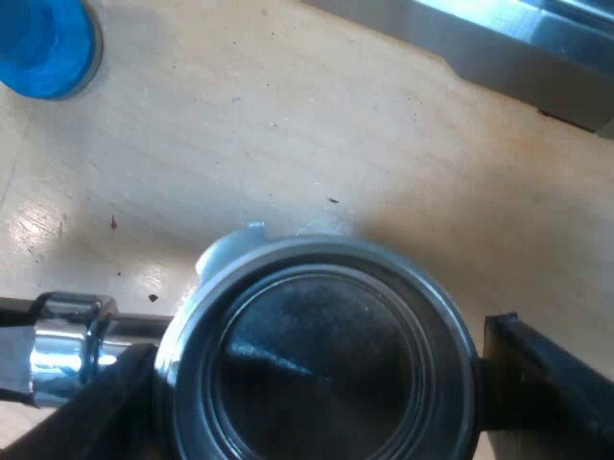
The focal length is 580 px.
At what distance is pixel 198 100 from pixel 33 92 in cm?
7.3

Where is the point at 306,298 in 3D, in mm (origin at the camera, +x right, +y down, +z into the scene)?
(-2, 11, 116)

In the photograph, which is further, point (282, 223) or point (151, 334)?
point (282, 223)

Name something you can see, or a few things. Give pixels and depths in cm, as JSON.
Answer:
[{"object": "worktop", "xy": [240, 125], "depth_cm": 26.3}, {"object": "metal holder", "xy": [326, 374], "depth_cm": 11.5}, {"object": "blue tamper", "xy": [38, 43], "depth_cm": 24.7}]

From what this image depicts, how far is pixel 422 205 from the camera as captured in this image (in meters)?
0.251

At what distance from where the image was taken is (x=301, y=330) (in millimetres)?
115

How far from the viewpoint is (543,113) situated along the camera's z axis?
0.242 meters

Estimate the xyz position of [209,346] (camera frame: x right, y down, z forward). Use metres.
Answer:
(-0.020, 0.020, 0.111)

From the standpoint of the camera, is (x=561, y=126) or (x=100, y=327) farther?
(x=561, y=126)

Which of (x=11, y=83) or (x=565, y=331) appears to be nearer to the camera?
(x=565, y=331)

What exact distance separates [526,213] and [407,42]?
0.088m

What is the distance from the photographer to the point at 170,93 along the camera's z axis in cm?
26.8

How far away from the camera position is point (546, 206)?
243 millimetres

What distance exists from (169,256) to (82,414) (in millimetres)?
193

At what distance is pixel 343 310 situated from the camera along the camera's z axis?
116 millimetres

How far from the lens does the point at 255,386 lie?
0.114 meters

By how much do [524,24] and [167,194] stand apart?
0.535ft

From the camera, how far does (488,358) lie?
4.37 inches
